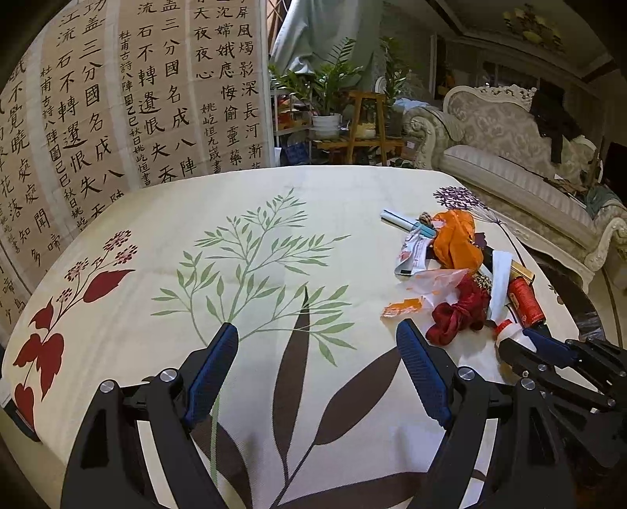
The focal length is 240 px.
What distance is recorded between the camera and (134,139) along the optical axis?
22.54 inches

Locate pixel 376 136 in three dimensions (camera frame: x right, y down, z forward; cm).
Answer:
(33.8, -70.8, 118.2)

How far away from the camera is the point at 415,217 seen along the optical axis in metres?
0.294

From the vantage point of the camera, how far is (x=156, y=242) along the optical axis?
0.266 meters

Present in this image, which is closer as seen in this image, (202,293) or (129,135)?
(202,293)

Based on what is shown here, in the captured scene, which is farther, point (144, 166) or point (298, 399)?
point (144, 166)

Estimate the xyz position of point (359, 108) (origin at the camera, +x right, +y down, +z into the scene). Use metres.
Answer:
(0.222, -0.785, 1.027)

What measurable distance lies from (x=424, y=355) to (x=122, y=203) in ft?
1.939

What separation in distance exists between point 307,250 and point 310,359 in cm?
11.9

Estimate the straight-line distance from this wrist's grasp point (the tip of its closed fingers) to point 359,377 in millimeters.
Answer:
52

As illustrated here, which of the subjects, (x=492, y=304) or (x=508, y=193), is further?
(x=508, y=193)

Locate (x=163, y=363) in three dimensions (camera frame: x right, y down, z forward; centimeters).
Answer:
(-11.7, 7.7, 14.5)

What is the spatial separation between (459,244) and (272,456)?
0.218m

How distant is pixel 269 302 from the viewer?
194 millimetres

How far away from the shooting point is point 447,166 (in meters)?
1.346

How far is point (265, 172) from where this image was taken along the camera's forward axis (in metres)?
0.427

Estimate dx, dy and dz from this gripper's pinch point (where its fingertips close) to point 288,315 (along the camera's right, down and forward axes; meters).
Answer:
(-0.021, 0.006, 0.054)

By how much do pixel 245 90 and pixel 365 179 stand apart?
790 millimetres

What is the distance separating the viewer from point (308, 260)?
0.767 feet

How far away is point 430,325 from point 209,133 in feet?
3.199

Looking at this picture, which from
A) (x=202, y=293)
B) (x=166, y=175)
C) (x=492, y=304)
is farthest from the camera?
(x=166, y=175)

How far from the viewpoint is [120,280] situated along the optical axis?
0.210 m

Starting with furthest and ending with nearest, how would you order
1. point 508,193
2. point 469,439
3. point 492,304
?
point 508,193 → point 492,304 → point 469,439

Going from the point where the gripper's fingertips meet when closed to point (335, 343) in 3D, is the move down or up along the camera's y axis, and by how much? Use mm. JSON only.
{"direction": "down", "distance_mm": 23}

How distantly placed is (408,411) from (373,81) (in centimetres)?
185.4

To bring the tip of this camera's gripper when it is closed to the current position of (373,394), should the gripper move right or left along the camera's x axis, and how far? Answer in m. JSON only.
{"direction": "right", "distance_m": 0.037}

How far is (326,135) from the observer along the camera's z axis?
1.135 meters
